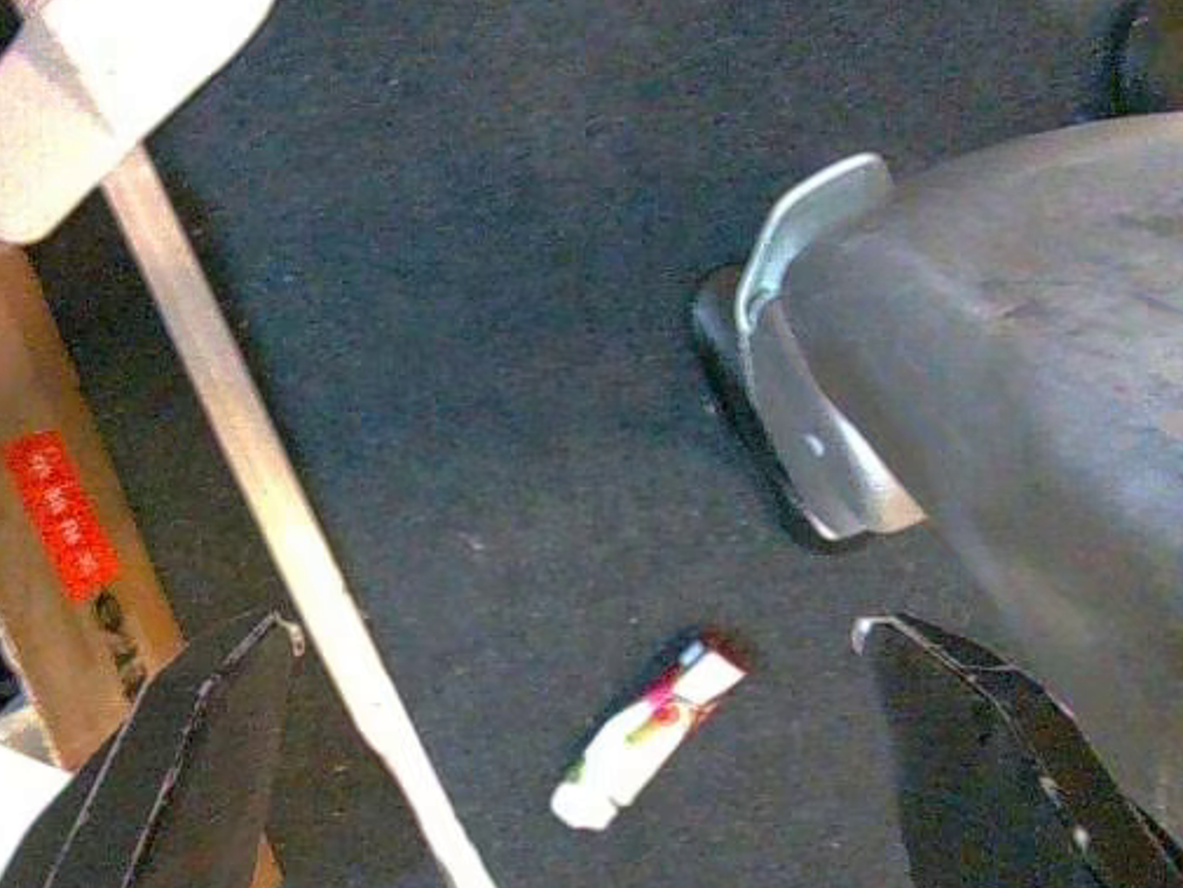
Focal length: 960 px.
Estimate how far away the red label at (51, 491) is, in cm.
52.6
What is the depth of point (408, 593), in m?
0.63
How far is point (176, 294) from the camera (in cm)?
60.1
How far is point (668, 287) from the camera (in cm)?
58.5
